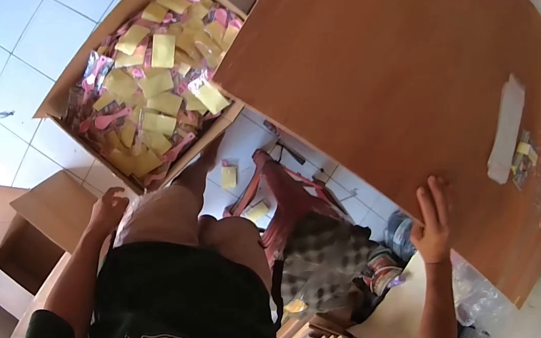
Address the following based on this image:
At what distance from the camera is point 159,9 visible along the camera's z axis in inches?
31.86

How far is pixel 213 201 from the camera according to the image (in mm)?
1402

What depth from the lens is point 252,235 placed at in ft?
2.61

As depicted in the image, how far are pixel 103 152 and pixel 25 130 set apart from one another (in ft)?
2.21

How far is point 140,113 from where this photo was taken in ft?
2.84

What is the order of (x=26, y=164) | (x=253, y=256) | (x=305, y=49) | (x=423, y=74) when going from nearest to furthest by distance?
1. (x=305, y=49)
2. (x=423, y=74)
3. (x=253, y=256)
4. (x=26, y=164)

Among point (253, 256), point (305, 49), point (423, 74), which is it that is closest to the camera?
point (305, 49)

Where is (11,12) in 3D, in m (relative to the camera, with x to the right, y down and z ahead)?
(-1.211, -0.792, 1.015)

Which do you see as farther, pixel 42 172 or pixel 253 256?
pixel 42 172

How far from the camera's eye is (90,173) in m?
1.25

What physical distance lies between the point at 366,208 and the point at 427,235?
3.823ft

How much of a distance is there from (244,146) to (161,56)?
591 millimetres

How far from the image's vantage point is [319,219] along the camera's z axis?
0.82 meters

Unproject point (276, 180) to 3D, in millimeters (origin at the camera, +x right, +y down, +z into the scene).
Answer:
(21, 38, 1045)

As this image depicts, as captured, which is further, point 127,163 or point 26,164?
point 26,164

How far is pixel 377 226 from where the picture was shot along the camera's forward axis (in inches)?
66.37

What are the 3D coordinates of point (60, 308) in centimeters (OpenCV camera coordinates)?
(-28.3, 20.3, 34.1)

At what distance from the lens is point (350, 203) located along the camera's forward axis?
1.62 m

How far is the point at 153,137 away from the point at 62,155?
2.137 feet

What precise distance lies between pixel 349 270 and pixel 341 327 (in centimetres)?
71.7

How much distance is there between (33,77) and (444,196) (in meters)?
1.56

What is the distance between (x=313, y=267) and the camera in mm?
795
